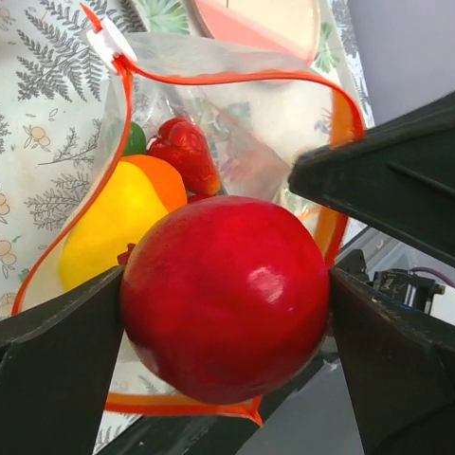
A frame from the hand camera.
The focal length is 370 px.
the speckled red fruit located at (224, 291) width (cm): 6.8
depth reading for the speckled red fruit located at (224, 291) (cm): 10.7
